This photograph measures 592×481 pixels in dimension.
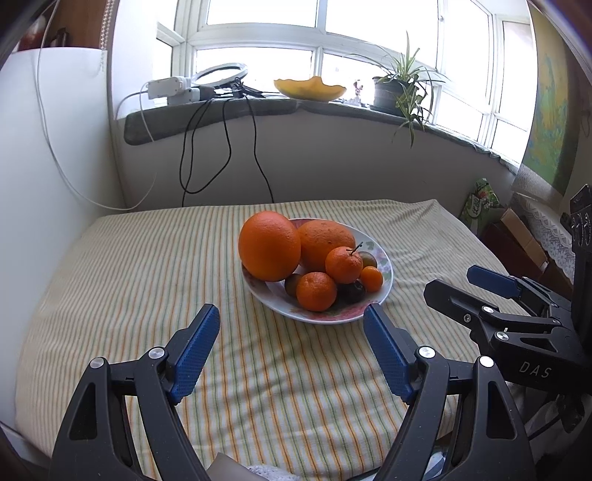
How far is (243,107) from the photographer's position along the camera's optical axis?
425 millimetres

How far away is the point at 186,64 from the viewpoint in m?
0.80

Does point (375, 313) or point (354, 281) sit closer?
point (375, 313)

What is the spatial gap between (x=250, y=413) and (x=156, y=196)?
20.69 inches

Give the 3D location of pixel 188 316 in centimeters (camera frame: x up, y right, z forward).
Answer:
(-7.5, -11.0, 21.8)

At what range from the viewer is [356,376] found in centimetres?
17.6

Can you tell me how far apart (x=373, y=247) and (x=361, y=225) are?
105 millimetres

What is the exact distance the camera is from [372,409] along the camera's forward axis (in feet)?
0.49

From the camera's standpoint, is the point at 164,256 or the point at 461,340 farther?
the point at 164,256

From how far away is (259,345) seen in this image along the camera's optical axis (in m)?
0.20

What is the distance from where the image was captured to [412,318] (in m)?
0.23

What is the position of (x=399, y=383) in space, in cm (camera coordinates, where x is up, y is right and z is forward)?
(-5.0, 4.0, 6.5)

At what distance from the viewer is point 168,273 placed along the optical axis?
0.878 feet

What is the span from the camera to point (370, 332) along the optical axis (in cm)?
10.3

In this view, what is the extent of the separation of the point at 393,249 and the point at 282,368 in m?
0.25

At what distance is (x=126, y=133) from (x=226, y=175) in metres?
0.29

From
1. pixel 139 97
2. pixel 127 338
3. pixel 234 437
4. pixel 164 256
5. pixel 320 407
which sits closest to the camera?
pixel 234 437

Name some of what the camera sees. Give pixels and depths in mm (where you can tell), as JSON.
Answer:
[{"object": "white wall panel", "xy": [48, 155]}, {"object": "yellow bowl", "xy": [311, 89], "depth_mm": 430}, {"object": "potted plant", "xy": [396, 93], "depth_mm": 444}, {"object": "white flowered plate", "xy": [385, 281], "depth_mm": 239}, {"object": "green bag", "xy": [481, 204], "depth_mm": 622}]
